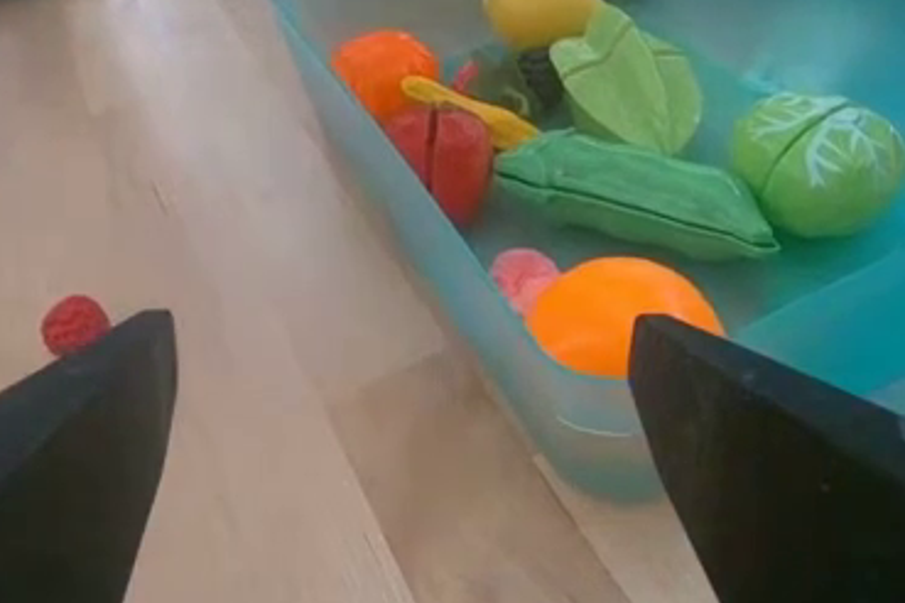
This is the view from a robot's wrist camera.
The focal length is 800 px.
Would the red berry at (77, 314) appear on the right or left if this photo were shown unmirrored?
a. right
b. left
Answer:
b.
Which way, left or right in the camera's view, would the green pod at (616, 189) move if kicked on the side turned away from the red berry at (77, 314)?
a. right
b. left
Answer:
b.
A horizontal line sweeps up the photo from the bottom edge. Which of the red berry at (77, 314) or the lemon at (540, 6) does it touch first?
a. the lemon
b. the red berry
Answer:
b.
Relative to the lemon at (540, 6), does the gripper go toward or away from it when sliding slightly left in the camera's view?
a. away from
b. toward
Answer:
a.
